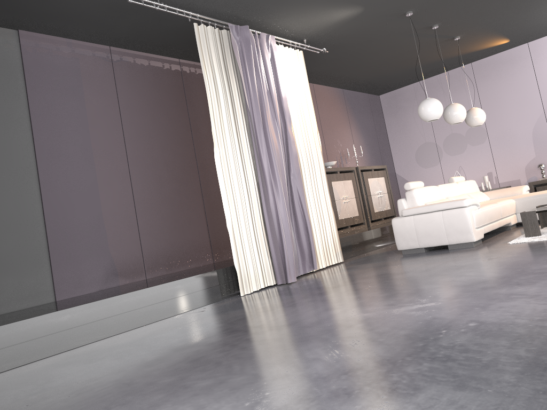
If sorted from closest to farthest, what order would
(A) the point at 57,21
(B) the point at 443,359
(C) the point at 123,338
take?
1. (B) the point at 443,359
2. (C) the point at 123,338
3. (A) the point at 57,21

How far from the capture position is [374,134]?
9.87 metres

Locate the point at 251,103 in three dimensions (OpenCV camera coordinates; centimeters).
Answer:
(-23, -85, 514)

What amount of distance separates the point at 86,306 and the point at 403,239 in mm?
3600

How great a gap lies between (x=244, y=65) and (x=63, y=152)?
82.3 inches

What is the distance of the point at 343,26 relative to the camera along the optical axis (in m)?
6.15

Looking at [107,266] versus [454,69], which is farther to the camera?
[454,69]

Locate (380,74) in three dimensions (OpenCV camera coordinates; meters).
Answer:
(1.97, -1.98, 8.72)

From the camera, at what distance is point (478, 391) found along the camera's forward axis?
1487 millimetres

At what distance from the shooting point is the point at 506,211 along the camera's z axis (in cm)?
609

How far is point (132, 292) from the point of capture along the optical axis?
396 centimetres

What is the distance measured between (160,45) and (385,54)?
374cm

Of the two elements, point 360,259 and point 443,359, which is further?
point 360,259

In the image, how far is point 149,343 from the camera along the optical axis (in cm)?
319

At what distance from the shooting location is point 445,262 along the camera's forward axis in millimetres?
4411

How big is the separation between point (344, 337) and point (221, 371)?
64 cm

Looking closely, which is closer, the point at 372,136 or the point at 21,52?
the point at 21,52

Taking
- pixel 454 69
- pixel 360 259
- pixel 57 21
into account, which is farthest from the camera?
pixel 454 69

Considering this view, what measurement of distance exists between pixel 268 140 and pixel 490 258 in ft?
8.13

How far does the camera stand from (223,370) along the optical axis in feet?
7.34

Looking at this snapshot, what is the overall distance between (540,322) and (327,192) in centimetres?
412

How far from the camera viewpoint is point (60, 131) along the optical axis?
4.82 m

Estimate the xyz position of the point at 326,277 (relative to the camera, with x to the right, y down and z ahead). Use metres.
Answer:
(0.55, 0.99, 4.88)
